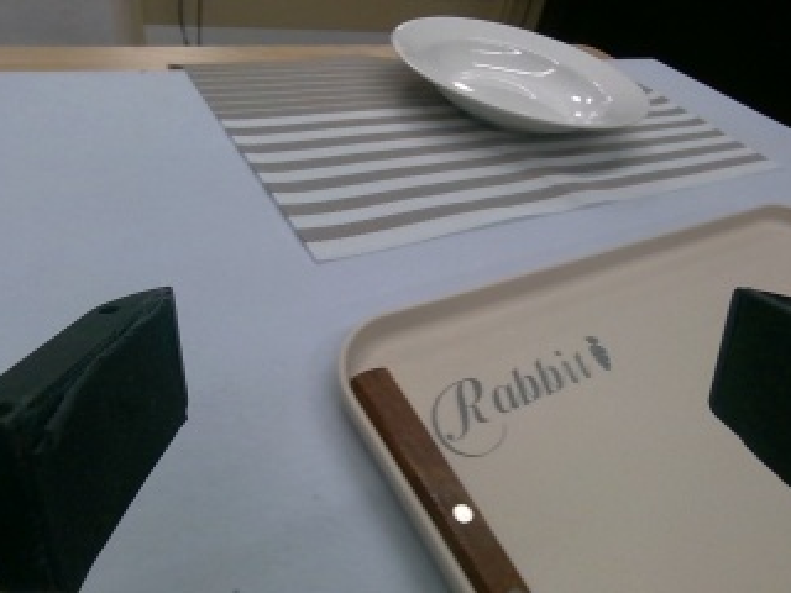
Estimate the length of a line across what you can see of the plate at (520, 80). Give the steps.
Actual span ≈ 20.2 cm
Edge pixels: (391, 37), (639, 120)
Span in the image = √((639 - 391)² + (120 - 37)²) = 262 px
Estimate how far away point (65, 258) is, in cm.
23.4
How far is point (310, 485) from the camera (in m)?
0.179
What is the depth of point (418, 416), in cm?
18.9
